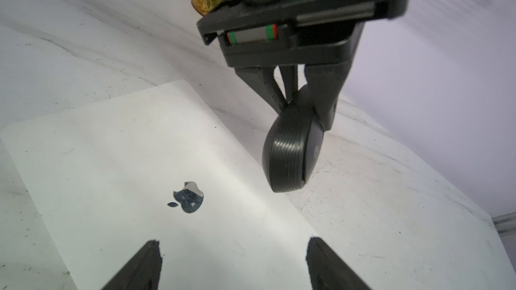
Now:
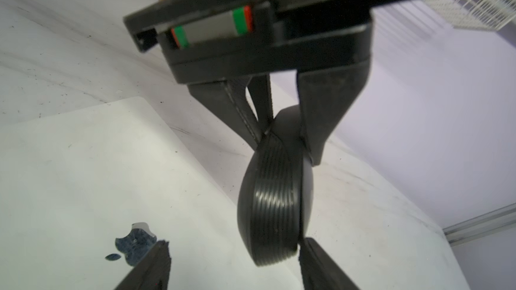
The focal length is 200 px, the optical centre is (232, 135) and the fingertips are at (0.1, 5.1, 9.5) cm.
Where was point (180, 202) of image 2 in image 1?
[221, 168]
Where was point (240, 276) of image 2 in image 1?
[272, 231]
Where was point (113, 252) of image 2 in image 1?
[172, 201]
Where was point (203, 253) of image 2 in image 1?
[240, 209]
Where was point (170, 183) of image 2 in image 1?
[212, 152]
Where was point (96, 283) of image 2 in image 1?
[161, 221]
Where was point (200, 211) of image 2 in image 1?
[237, 177]
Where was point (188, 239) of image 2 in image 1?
[229, 198]
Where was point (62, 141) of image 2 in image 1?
[128, 116]
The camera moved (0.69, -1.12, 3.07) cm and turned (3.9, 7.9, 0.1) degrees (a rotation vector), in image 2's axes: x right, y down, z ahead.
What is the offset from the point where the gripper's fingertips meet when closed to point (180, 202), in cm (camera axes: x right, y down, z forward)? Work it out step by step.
In image 1: (221, 168)
Lens distortion: small, but non-square pixels can throw off triangulation
Depth by eye ≈ 21.3 cm
Right of the camera ≈ -5.5 cm
Down from the camera ≈ 6.6 cm
From the fingertips = (right, down, depth) − fingertips = (-5.5, 6.6, 21.3) − (0.1, 5.1, 9.5) = (-5.6, 1.5, 11.8) cm
If I closed now, would that point be between the fingertips? no
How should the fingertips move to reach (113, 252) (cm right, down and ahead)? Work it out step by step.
In image 1: (172, 201)
Lens distortion: small
Corrected for the turn = (172, 201) rotated by (-3.9, -7.9, -0.1) degrees = (138, 221)
Shift in y = 221 − 252 = -31 px
Pixels from centre = 221 − 135 = 86 px
Depth = (focal length × move down − pixels from centre × move ahead) / shift = (200 × (-1.12) − 86 × 3.07) / (-31) = (-224 − 264.02) / (-31) = -488.02 / (-31) = 15.7 cm
Right of the camera ≈ -9.4 cm
Down from the camera ≈ 8.6 cm
From the fingertips = (right, down, depth) − fingertips = (-9.4, 8.6, 15.7) − (0.1, 5.1, 9.5) = (-9.5, 3.5, 6.2) cm
If I closed now, would that point be between the fingertips? no
